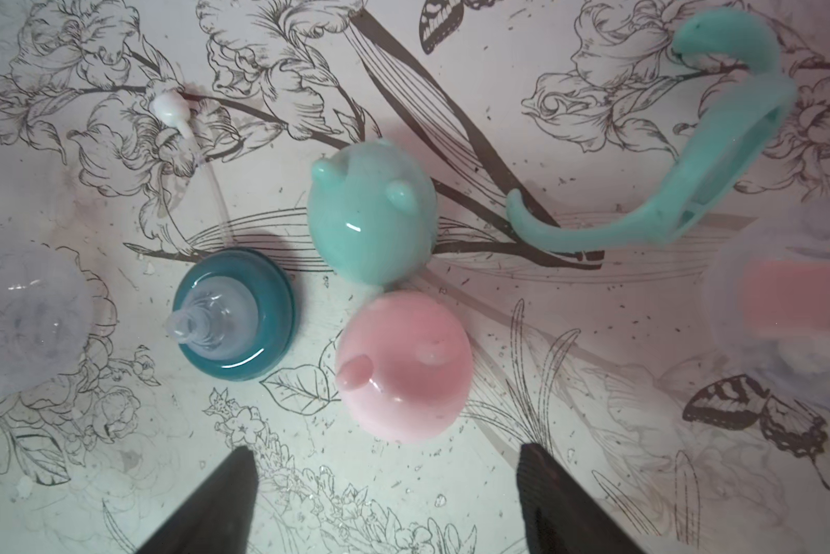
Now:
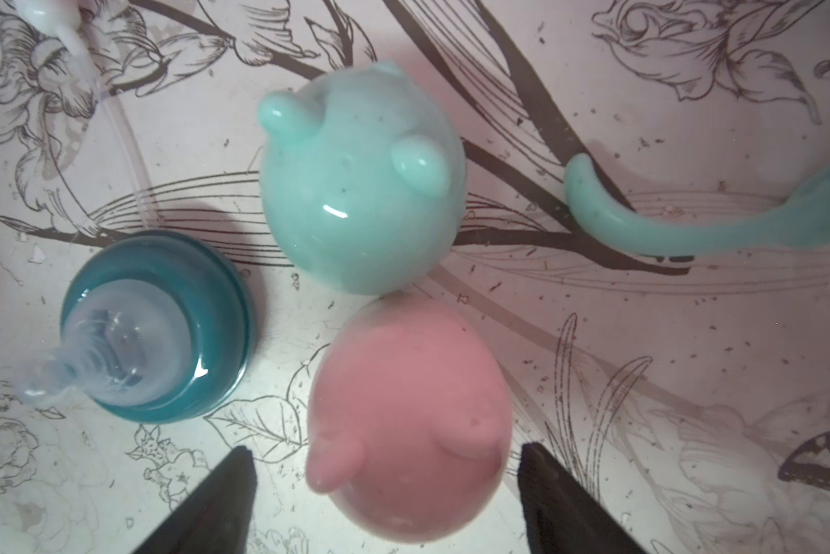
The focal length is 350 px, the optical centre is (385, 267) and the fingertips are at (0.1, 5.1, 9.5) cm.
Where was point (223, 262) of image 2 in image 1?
[278, 268]
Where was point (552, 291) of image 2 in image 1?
[505, 284]
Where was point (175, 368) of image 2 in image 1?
[246, 337]
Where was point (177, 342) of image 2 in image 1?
[249, 318]
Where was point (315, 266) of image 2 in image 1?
[342, 264]
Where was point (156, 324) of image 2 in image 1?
[237, 305]
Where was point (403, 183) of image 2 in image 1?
[393, 208]
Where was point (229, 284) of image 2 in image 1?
[282, 282]
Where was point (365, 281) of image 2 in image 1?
[373, 273]
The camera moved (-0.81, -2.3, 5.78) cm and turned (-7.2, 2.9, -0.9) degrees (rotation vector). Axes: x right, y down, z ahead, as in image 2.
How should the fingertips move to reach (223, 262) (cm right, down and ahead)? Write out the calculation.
Match in image 1: (278, 268)
Lens distortion: small
With the camera's turn undone = (278, 268) rotated by (7.2, -2.9, 0.9) degrees = (258, 222)
Parallax in y = 222 - 262 = -40 px
Pixels from centre = 222 - 267 = -45 px
Depth = (focal length * move down - pixels from centre * move ahead) / parallax = (350 * (-2.3) - (-45) * 5.78) / (-40) = (-805 - (-260.1)) / (-40) = -544.9 / (-40) = 13.6 cm
Right of the camera = (x - centre x) * depth / focal length = (223 - 385) * 13.6 / 350 = -6.3 cm
Down from the camera = (y - centre y) * depth / focal length = (262 - 267) * 13.6 / 350 = -0.2 cm
From the fingertips = (right, down, depth) - fingertips = (-6.3, -0.2, 13.6) - (0.1, 5.1, 9.5) = (-6.4, -5.3, 4.1) cm
Between the fingers? no
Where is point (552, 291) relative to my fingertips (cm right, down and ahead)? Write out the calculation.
Match in image 1: (505, 284)
Lens distortion: small
With the camera's turn undone = (505, 284) rotated by (7.2, -2.9, 0.9) degrees = (486, 242)
Parallax in x = 486 - 552 = -66 px
Pixels from centre = 486 - 385 = 101 px
Depth = (focal length * move right - pixels from centre * move ahead) / parallax = (350 * (-0.81) - 101 * 5.78) / (-66) = (-283.5 - 583.78) / (-66) = -867.28 / (-66) = 13.1 cm
Right of the camera = (x - centre x) * depth / focal length = (552 - 385) * 13.1 / 350 = 6.3 cm
Down from the camera = (y - centre y) * depth / focal length = (291 - 267) * 13.1 / 350 = 0.9 cm
From the fingertips = (right, down, depth) - fingertips = (6.3, 0.9, 13.1) - (0.1, 5.1, 9.5) = (6.2, -4.2, 3.6) cm
Between the fingers? no
